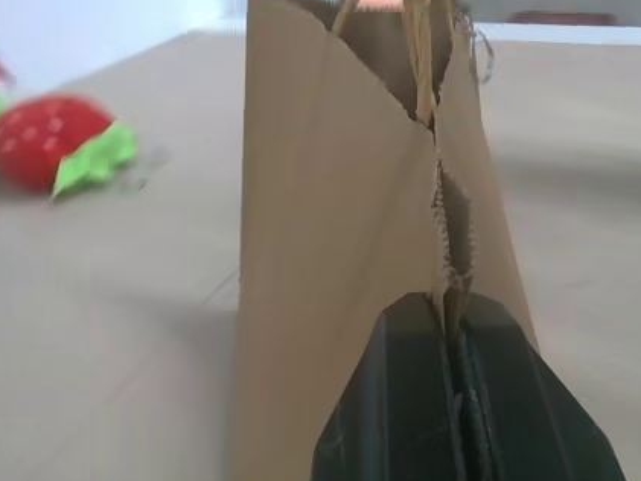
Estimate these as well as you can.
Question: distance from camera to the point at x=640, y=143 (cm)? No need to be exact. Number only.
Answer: 43

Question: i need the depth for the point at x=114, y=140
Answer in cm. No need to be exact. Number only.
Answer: 48

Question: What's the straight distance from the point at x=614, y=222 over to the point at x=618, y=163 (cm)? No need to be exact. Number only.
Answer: 9

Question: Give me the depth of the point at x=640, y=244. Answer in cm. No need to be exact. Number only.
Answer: 33

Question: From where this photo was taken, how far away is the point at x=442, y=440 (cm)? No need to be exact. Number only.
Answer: 6

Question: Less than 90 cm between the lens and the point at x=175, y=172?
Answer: Yes.

